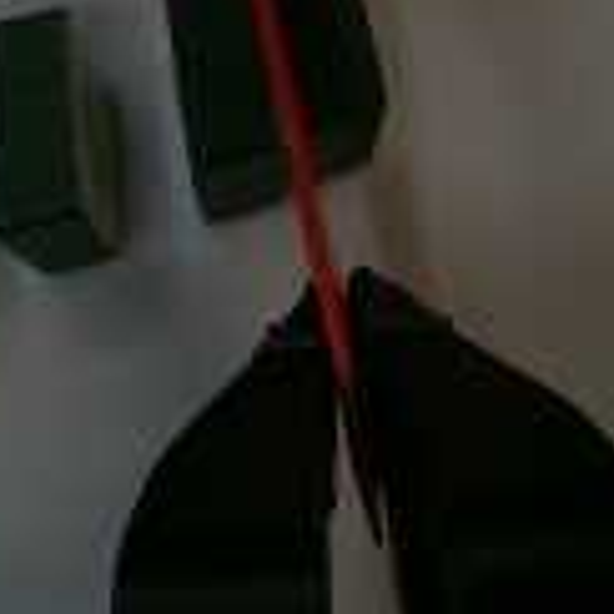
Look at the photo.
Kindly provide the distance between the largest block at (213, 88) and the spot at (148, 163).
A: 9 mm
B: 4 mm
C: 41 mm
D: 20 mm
C
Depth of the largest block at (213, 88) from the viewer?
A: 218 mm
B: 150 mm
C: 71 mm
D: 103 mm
B
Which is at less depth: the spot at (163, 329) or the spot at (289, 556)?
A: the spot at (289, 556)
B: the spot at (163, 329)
A
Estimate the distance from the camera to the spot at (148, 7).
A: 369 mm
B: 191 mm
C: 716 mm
B
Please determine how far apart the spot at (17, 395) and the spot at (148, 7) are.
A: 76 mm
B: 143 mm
A
